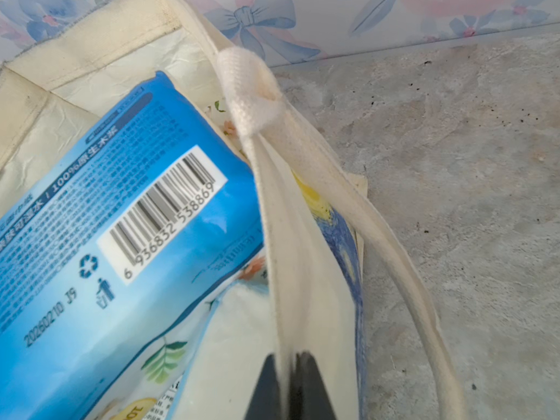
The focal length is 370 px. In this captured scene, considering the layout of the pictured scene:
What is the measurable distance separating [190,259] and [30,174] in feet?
0.65

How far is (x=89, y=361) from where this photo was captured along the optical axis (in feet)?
0.46

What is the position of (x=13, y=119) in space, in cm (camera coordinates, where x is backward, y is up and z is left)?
(-26.3, 6.1, 18.8)

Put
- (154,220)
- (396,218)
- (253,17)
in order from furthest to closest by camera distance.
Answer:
(253,17) → (396,218) → (154,220)

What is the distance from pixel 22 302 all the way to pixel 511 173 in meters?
0.41

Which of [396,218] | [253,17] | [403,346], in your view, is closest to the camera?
[403,346]

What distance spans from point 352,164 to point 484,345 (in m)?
0.22

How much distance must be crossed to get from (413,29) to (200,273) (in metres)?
0.46

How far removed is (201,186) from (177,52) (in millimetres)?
109

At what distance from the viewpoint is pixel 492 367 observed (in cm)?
32.5

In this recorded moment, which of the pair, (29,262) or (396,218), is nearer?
(29,262)

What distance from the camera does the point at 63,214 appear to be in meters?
0.16

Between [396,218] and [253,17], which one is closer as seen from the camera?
[396,218]

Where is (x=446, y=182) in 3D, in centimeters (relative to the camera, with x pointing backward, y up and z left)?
(-39.0, 3.0, -18.2)

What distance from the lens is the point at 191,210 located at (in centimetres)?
14.0

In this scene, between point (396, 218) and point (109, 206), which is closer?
point (109, 206)

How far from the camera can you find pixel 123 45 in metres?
0.22

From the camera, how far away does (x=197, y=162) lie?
145 millimetres

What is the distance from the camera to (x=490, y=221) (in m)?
0.36

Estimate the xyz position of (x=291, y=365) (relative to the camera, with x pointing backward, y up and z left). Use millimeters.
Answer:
(-90, -33, -3)

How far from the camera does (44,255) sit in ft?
0.51

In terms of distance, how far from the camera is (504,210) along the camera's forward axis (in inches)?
14.18
